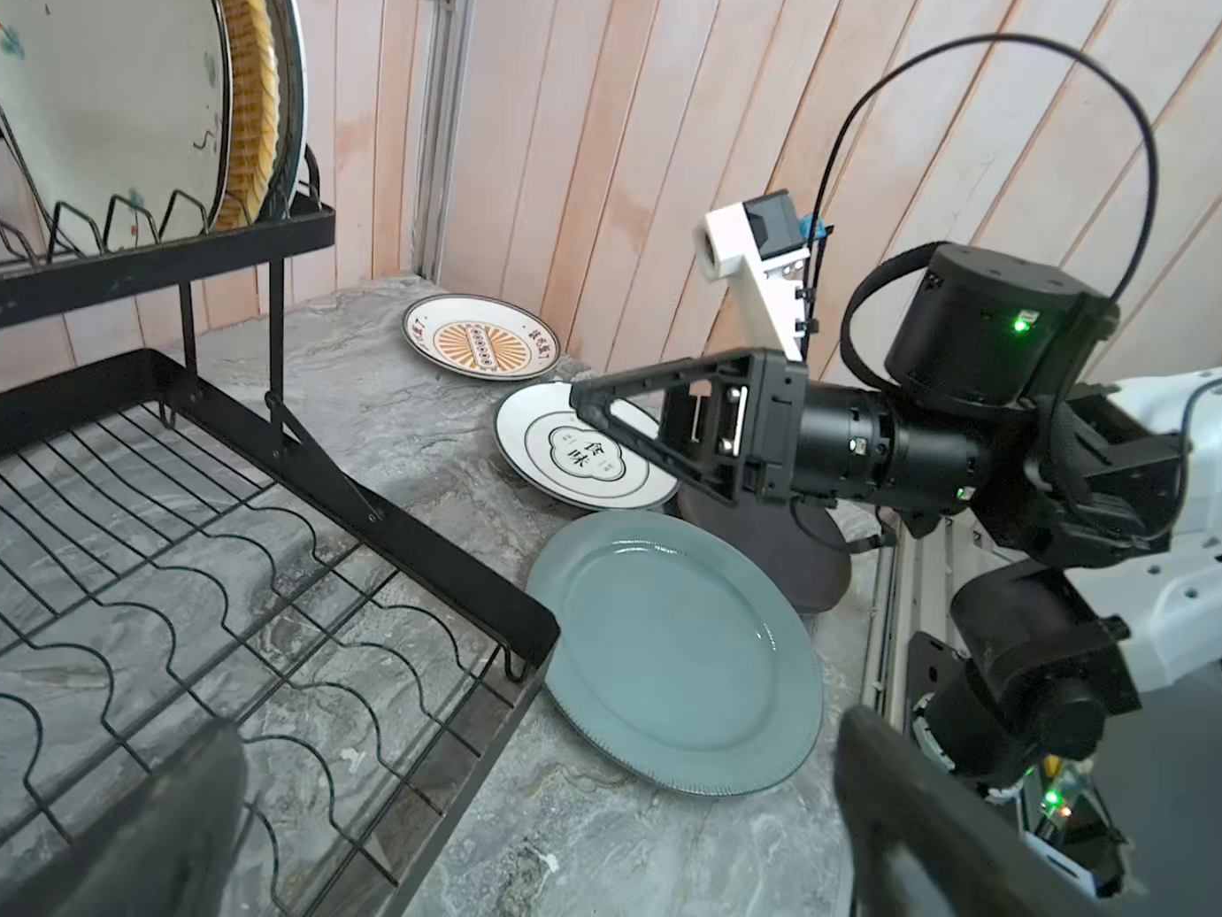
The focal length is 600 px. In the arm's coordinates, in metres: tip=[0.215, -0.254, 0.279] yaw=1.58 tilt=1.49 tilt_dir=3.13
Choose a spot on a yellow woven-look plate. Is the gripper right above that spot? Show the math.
Yellow woven-look plate: at (251, 126)
Spot straight below the gripper: below the image
Gap right in the image ≈ -0.140 m
Gap up in the image ≈ 0.255 m
Image right, in the arm's axes = (cos(yaw), sin(yaw)) = (cos(1.58), sin(1.58)) = (-0.009, 1.000)
Image up, in the arm's axes = (-sin(yaw), cos(yaw)) = (-1.000, -0.009)
Move = gap right × image right + gap up × image up = -0.140 × (-0.009, 1.000) + 0.255 × (-1.000, -0.009) = (-0.254, -0.142) m
New position = tip + move = (0.215, -0.254) + (-0.254, -0.142) = (-0.039, -0.396) m
Length of the move = √((-0.254)² + (-0.142)²) = 0.291 m
Lined up (within 0.02 m)? 0.291 ≥ 0.02, so no
